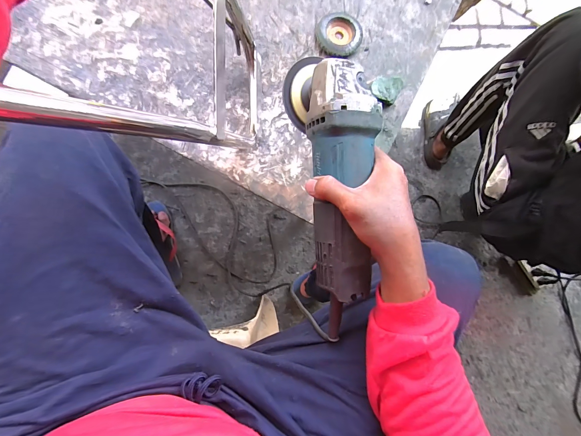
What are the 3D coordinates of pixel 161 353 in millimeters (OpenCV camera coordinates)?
(-159, 167, 342)

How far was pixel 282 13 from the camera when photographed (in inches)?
20.19

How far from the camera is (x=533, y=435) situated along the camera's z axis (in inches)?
34.01

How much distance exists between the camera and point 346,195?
248mm

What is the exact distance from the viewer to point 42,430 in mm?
259

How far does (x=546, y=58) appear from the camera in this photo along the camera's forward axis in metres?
0.538

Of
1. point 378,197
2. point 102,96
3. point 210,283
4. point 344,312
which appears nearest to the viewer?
point 378,197

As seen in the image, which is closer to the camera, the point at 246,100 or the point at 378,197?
the point at 378,197

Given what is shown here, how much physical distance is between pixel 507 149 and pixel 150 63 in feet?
2.382

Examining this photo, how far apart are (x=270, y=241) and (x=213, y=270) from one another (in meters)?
0.193

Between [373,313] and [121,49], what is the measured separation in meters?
0.575

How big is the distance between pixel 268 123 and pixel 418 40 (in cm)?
33.1

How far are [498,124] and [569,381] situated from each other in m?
0.894

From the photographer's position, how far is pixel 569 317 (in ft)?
3.037

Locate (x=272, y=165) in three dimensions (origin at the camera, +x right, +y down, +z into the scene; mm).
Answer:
(-31, -92, 487)

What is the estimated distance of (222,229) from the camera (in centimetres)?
86.5

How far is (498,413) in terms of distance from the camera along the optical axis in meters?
0.869

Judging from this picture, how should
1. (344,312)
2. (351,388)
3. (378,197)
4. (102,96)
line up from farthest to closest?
(102,96), (344,312), (351,388), (378,197)

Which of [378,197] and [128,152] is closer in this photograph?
[378,197]

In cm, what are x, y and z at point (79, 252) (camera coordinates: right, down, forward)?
(-23.7, 3.9, 31.3)

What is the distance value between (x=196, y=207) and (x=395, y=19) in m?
0.688

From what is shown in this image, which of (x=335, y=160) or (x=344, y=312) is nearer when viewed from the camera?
(x=335, y=160)

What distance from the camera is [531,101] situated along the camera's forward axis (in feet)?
1.860
